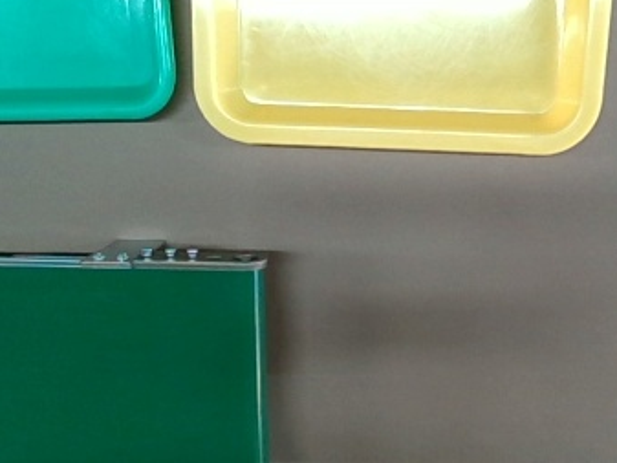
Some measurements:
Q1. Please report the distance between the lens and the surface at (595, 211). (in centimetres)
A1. approximately 47.9 centimetres

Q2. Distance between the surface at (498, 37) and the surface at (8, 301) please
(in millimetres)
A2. approximately 361 millimetres

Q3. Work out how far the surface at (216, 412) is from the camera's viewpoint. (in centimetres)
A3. approximately 48.1 centimetres

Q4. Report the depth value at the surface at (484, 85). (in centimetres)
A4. approximately 47.2 centimetres

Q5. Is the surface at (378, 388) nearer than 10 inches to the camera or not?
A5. no

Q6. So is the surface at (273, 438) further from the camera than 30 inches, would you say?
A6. no

